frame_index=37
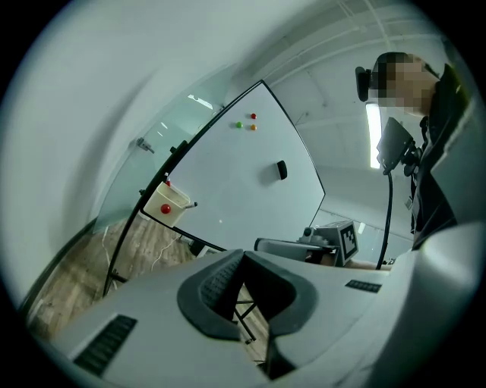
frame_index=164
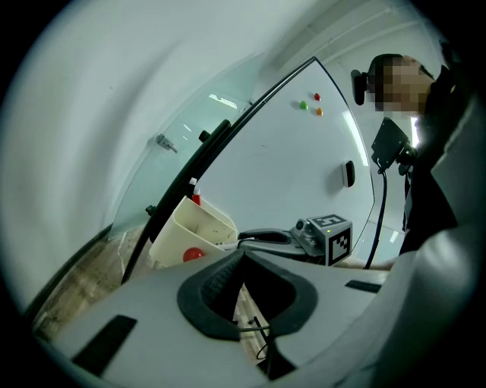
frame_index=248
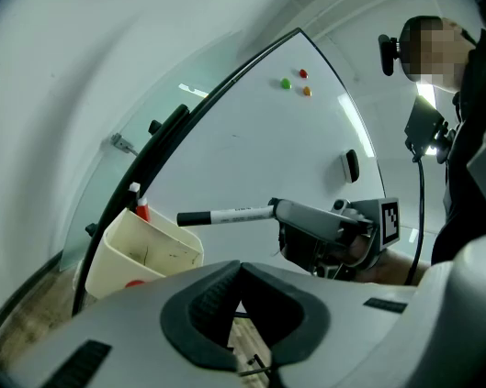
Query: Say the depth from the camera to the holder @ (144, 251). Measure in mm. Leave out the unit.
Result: 151
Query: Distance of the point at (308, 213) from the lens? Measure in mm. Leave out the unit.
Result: 140
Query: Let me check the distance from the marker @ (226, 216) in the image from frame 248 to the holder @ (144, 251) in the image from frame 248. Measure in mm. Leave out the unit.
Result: 122
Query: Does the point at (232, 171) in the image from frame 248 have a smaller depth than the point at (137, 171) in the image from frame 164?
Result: yes
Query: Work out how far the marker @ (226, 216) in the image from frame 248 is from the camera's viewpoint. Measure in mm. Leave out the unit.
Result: 154
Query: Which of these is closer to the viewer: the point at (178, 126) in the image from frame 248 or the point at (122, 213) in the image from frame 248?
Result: point at (122, 213) in the image from frame 248
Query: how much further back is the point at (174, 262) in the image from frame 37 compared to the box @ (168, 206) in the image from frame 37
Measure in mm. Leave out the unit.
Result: 960
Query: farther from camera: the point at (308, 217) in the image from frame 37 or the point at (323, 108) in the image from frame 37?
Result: point at (323, 108) in the image from frame 37
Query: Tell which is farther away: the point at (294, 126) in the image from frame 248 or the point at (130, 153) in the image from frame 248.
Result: point at (130, 153) in the image from frame 248
